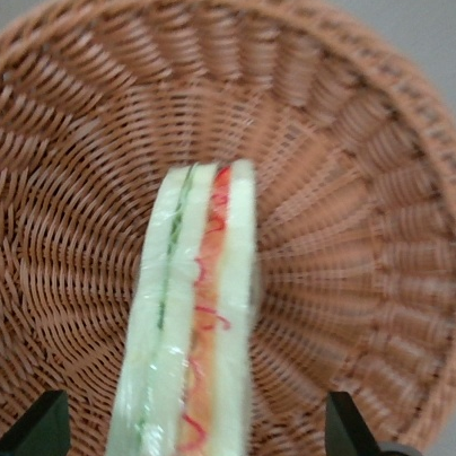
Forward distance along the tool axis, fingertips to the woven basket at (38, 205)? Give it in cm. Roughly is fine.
Around 10 centimeters to go.
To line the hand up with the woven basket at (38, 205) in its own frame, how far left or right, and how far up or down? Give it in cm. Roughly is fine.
Move the gripper 10 centimeters to the left and 7 centimeters up.
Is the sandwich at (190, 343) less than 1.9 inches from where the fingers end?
Yes
